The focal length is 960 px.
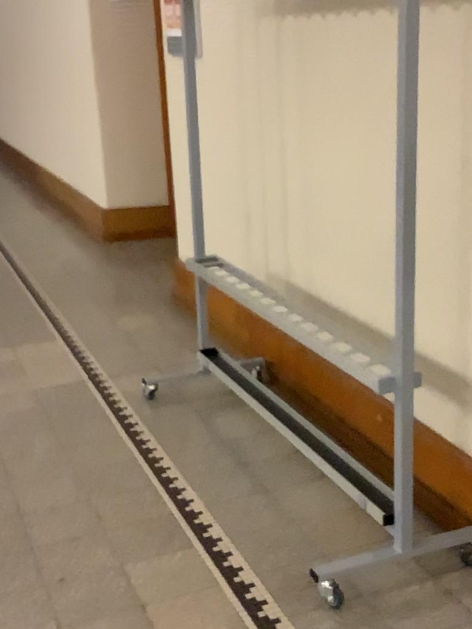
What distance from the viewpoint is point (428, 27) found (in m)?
2.42

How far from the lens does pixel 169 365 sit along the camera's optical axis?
154 inches

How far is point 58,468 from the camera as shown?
3.09 meters

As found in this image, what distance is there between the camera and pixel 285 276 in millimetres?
3597

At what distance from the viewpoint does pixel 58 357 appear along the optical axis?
4.08 metres

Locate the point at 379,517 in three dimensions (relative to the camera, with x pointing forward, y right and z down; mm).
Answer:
(2585, 386, 546)

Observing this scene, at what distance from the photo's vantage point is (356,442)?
3069 millimetres

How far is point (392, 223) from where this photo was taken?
2230 millimetres

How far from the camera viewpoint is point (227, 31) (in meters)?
3.85

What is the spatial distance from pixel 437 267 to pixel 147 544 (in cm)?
109

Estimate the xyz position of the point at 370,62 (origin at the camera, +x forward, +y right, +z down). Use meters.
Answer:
(2.79, 0.40, -0.74)

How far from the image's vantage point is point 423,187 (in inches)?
100

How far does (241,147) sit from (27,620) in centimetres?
217

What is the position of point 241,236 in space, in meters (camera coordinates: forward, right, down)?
(4.04, 0.02, -0.33)
